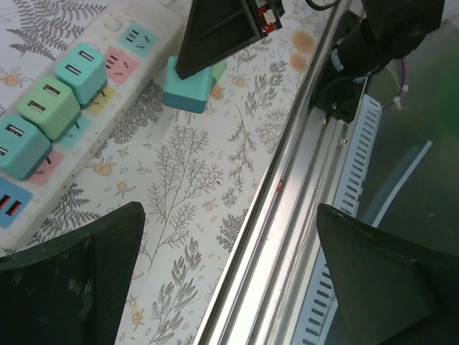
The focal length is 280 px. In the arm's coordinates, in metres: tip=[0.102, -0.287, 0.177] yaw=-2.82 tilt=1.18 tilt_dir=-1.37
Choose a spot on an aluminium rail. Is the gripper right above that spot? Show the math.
Aluminium rail: at (287, 179)
Where the gripper would land: (185, 234)
Gap right in the image ≈ 0.128 m
Gap up in the image ≈ 0.073 m
Image right, in the arm's axes = (cos(yaw), sin(yaw)) = (cos(-2.82), sin(-2.82)) = (-0.949, -0.316)
Image up, in the arm's axes = (-sin(yaw), cos(yaw)) = (0.316, -0.949)
Move = gap right * image right + gap up * image up = 0.128 * (-0.949, -0.316) + 0.073 * (0.316, -0.949) = (-0.098, -0.110) m
Target = tip + move = (0.102, -0.287) + (-0.098, -0.110) = (0.004, -0.397) m
Distance to move = sqrt((-0.098)^2 + (-0.110)^2) = 0.147 m
Lined up (within 0.02 m)? 0.147 >= 0.02, so no
